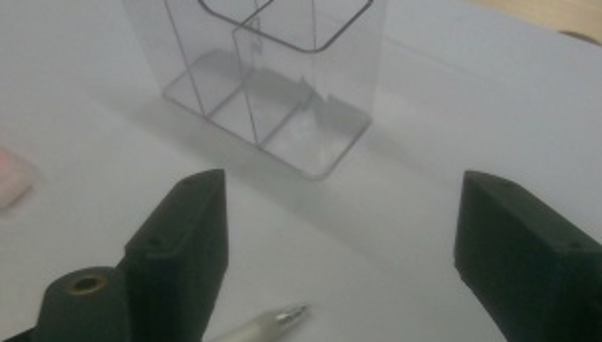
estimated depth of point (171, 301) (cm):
6.8
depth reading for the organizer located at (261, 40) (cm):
17.8
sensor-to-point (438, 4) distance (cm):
32.6
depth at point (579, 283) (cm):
6.7
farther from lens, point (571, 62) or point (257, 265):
point (571, 62)
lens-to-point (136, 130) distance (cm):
26.3
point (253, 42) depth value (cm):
18.3
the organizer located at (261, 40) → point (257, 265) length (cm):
10.3
